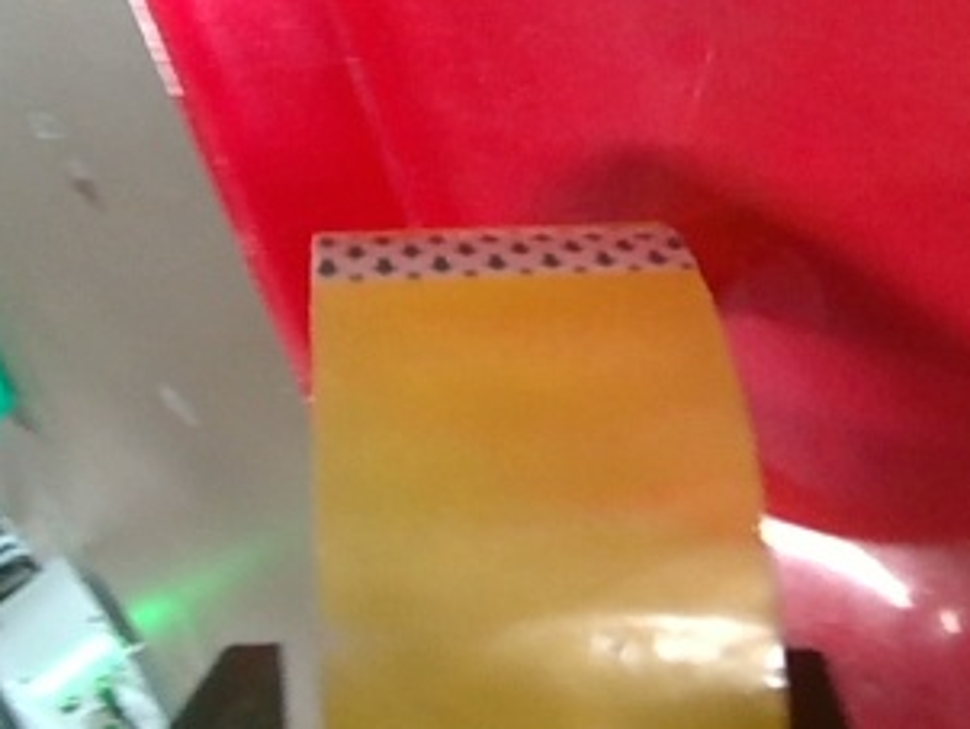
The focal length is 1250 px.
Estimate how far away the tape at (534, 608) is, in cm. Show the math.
Physical size ≈ 4.8 cm
Edge pixels: (326, 635), (775, 618)
Apparent size = sqrt((775 - 326)^2 + (635 - 618)^2) = 449 px
Distance = focal length * physical size / apparent size = 1250 * 4.8 / 449 = 13.4 cm
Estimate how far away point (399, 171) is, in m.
0.260
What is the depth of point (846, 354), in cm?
17.9
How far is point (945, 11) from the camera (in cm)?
13.9
